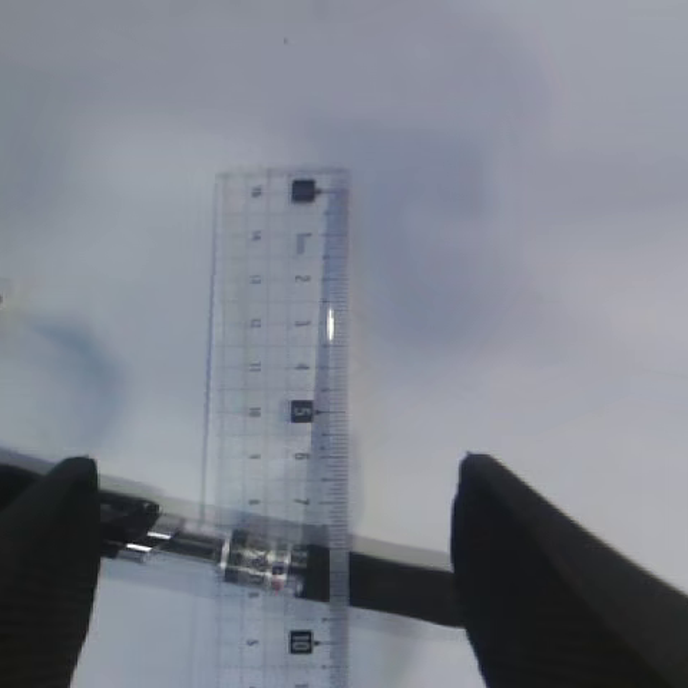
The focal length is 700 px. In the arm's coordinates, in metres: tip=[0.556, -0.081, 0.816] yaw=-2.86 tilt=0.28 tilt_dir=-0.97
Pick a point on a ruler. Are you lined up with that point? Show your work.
Ruler: at (275, 462)
Where the gripper would land: (289, 439)
Error right in the image ~ -0.004 m
Error up in the image ~ -0.005 m
Image right, in the arm's axes = (cos(yaw), sin(yaw)) = (cos(-2.86), sin(-2.86)) = (-0.961, -0.278)
Image up, in the arm's axes = (-sin(yaw), cos(yaw)) = (0.278, -0.961)
Move = error right * image right + error up * image up = -0.004 * (-0.961, -0.278) + (-0.005) * (0.278, -0.961) = (0.002, 0.006) m
Goal = tip + move = (0.556, -0.081) + (0.002, 0.006) = (0.558, -0.075) m
Distance to move = sqrt(0.002**2 + 0.006**2) = 0.006 m
Lined up (within 0.02 m)? 0.006 < 0.02, so yes
